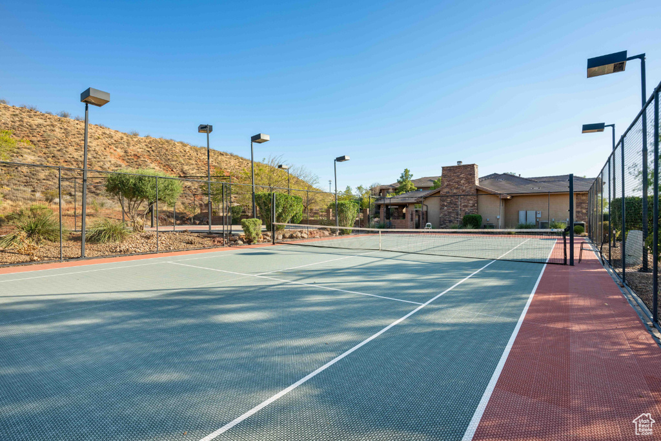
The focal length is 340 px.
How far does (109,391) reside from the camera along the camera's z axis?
2.87m

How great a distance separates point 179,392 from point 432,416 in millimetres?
2051

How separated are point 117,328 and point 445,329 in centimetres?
434

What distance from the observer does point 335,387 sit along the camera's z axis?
9.65 feet

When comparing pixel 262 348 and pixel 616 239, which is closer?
pixel 262 348

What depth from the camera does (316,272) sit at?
29.1 ft

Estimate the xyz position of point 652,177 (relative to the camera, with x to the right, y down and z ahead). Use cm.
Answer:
(502, -67, 530)

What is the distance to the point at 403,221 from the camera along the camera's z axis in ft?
104

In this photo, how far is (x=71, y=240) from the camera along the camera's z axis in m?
14.9

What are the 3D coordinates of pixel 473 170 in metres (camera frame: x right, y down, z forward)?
(12.44, -4.33, 29.56)

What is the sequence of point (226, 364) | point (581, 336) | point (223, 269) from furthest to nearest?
point (223, 269) > point (581, 336) > point (226, 364)

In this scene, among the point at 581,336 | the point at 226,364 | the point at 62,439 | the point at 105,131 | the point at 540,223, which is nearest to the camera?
the point at 62,439

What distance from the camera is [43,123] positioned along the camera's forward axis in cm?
4312

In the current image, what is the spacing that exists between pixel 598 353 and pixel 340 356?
281 centimetres

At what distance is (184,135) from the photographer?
186 feet

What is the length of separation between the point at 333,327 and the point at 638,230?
22.5 feet

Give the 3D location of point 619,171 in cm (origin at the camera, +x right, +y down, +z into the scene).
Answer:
(687, -117, 808)

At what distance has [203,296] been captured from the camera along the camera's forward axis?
20.9 feet

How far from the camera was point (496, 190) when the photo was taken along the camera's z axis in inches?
1135

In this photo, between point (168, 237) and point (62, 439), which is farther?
point (168, 237)

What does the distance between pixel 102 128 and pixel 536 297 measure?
2402 inches

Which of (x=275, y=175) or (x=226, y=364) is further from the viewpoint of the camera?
(x=275, y=175)

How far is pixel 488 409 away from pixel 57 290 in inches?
315
